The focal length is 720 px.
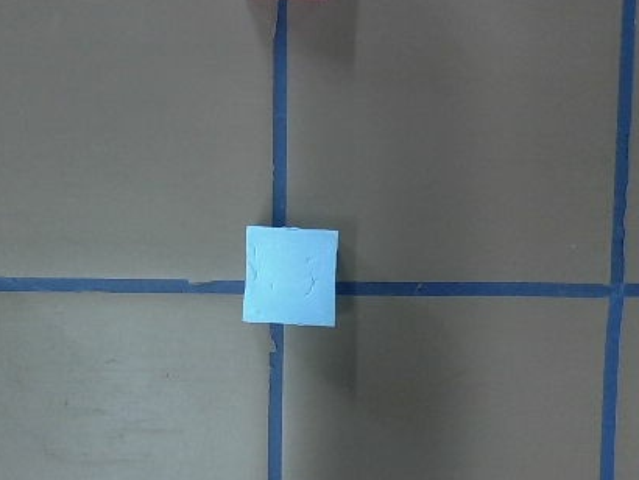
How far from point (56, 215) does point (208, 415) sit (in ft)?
0.587

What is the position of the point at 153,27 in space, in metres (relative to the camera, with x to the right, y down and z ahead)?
(-0.116, -0.148, 0.511)

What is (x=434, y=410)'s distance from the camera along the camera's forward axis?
517 millimetres

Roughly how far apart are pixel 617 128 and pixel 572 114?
0.109 ft

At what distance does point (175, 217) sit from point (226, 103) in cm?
8.8

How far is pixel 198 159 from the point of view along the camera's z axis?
0.512 metres

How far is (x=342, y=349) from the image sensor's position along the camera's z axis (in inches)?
20.26

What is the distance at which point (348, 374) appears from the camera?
1.688 ft

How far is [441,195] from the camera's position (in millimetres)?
520

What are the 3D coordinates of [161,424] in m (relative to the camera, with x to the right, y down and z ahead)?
(-0.114, 0.133, 0.507)

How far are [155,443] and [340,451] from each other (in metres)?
0.134

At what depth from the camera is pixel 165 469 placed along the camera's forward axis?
19.94 inches

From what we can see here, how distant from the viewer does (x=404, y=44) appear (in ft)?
1.707

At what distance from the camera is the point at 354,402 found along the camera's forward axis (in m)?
0.514

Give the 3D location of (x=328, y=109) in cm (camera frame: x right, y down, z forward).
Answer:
(0.6, -9.1, 51.7)

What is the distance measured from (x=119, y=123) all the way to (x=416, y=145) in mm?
210

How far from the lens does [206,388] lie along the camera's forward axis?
509mm

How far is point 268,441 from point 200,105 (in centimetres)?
24.5
